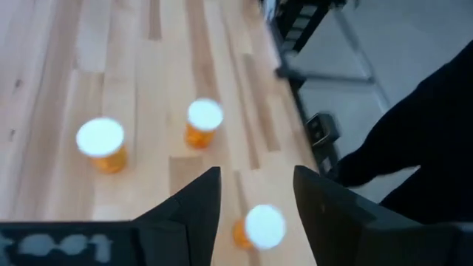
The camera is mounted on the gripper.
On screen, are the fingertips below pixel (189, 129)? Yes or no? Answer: Yes
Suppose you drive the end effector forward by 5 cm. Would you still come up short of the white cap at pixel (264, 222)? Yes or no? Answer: Yes
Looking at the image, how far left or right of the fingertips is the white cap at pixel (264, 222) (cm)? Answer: right 1.9
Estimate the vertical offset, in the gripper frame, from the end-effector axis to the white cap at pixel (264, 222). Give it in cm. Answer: down 12.4
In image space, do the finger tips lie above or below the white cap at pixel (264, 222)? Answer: Above
